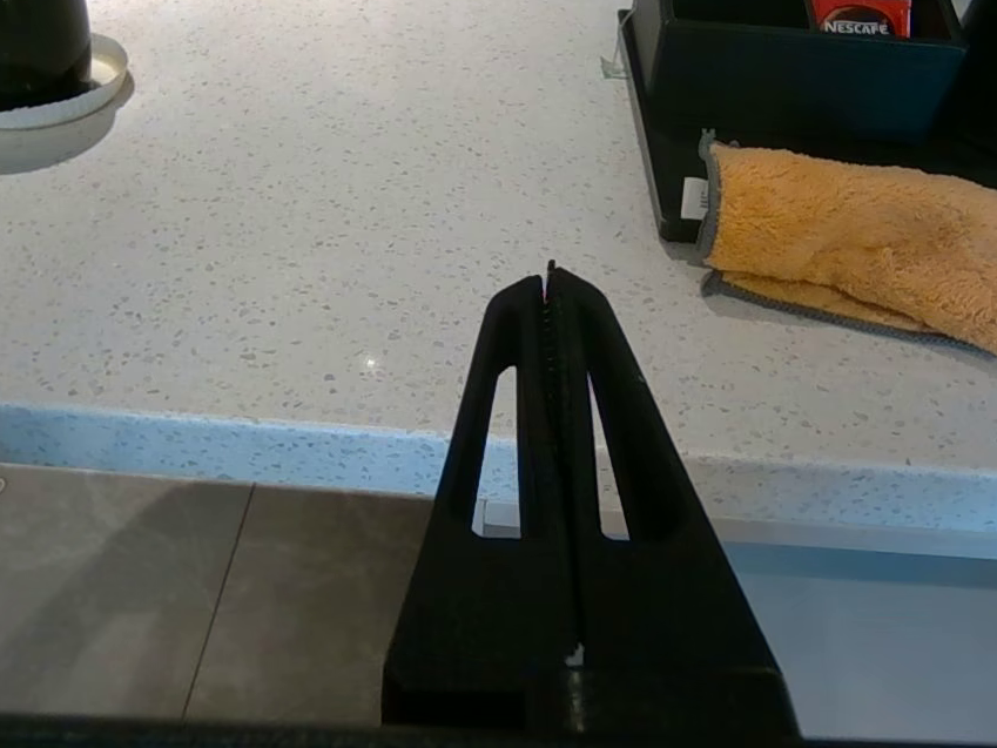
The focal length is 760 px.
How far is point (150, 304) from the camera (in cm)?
31.2
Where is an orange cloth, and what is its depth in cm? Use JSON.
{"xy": [896, 247], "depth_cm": 31.5}
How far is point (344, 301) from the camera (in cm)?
31.8
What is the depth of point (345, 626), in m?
1.058
